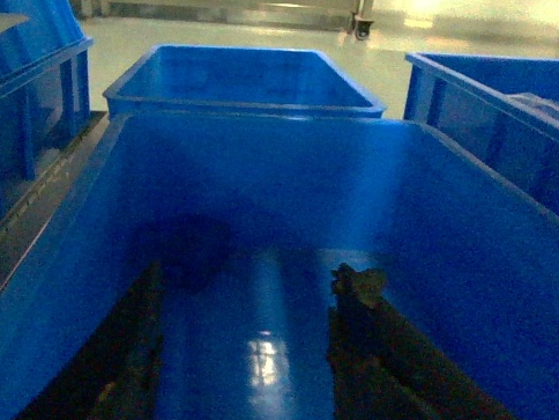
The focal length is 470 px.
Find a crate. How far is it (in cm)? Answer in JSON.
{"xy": [221, 79], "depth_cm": 91.8}
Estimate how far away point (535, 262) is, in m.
0.314
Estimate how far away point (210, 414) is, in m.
0.354
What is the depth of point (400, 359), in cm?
7.1
